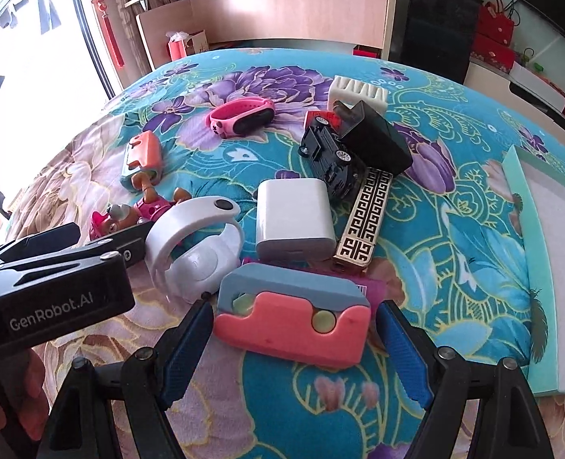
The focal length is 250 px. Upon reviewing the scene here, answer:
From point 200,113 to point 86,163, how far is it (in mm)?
156

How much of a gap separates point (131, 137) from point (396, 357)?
32.1 centimetres

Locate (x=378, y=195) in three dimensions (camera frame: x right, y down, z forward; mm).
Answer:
(62, -22, 149)

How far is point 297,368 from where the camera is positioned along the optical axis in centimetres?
10.8

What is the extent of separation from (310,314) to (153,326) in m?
0.094

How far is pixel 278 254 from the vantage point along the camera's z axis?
0.130 m

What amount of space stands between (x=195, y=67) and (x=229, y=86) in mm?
154

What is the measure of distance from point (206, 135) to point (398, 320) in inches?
8.82

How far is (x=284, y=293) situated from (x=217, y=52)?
1.642ft

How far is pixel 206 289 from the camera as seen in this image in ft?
0.416

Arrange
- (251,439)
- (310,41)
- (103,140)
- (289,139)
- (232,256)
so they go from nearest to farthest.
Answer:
(251,439) → (232,256) → (289,139) → (103,140) → (310,41)

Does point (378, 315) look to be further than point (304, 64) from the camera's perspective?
No

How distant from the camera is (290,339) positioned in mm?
100

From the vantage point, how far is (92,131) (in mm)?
252

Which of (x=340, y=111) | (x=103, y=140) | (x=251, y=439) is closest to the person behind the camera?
(x=251, y=439)

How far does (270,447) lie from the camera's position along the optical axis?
0.084 meters

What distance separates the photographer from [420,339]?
0.245ft

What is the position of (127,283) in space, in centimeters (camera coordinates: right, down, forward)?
(-5.9, 2.0, 7.8)

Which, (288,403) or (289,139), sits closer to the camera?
(288,403)

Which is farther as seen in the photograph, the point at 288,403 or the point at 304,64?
the point at 304,64

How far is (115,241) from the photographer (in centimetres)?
9.9

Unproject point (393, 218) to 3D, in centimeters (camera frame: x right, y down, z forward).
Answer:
(7.5, -0.8, 15.5)

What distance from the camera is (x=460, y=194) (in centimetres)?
16.4
